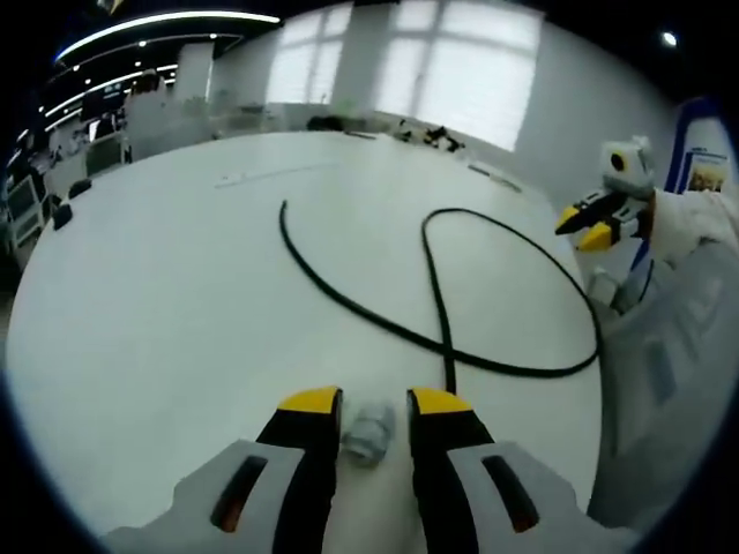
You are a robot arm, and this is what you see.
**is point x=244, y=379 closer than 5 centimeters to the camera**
No

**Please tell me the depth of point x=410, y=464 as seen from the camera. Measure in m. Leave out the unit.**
0.099

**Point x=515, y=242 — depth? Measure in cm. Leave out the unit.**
36.8

